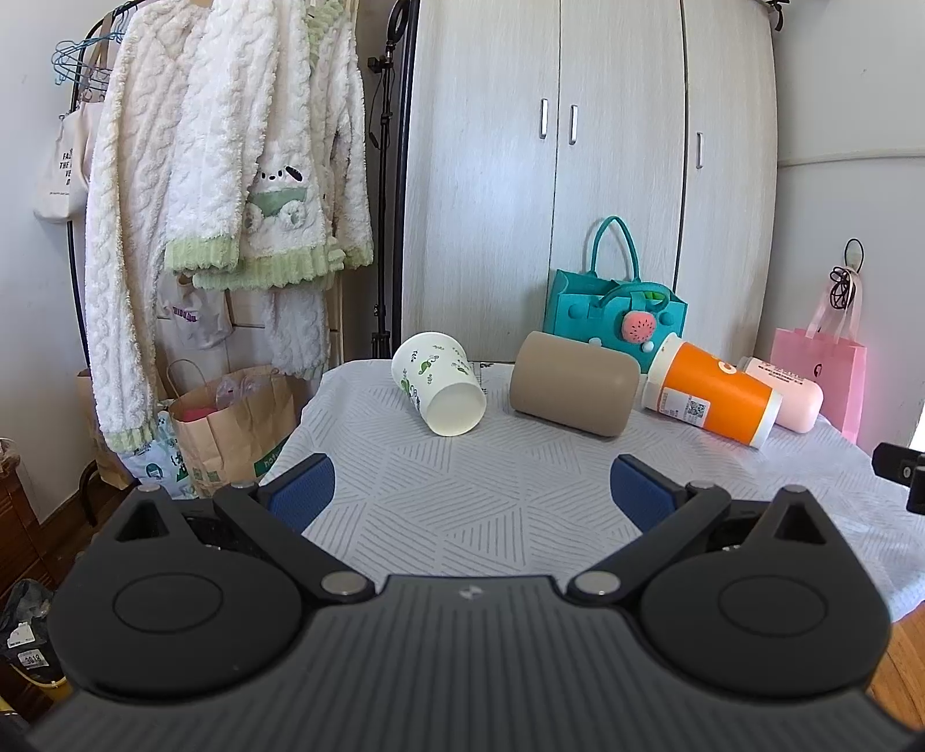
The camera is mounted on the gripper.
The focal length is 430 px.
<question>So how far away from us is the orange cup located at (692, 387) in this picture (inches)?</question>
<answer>Maybe 14.4 inches.</answer>
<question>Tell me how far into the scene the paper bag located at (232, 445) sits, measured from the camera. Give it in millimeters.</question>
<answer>Its depth is about 832 millimeters.</answer>
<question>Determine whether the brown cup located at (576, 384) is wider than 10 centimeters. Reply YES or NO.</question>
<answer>NO.</answer>
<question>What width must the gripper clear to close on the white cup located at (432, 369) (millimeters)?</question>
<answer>roughly 58 millimeters</answer>
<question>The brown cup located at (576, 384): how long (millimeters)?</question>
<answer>I make the brown cup located at (576, 384) about 105 millimeters.</answer>
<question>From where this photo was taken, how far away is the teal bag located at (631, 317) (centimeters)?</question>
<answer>About 81.3 centimeters from the camera.</answer>
